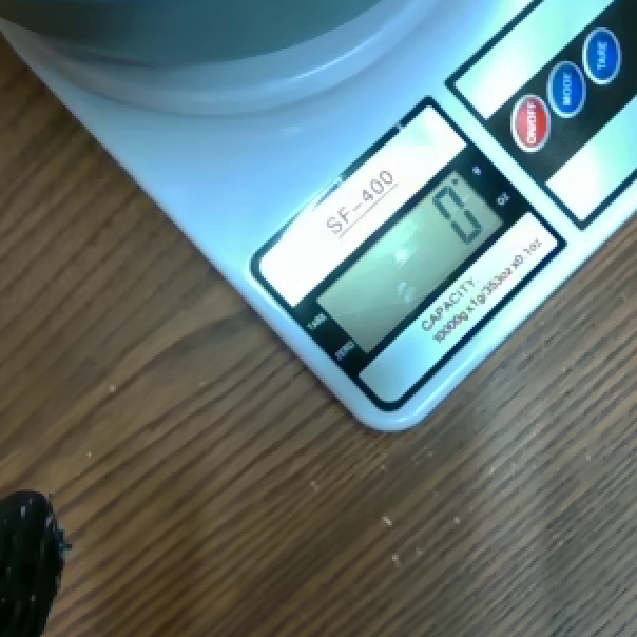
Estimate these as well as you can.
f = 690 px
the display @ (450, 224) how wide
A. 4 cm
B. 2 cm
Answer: B.
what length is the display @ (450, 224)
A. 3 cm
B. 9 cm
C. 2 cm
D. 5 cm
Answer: D.
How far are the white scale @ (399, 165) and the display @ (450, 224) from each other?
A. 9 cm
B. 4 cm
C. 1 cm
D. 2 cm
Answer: D.
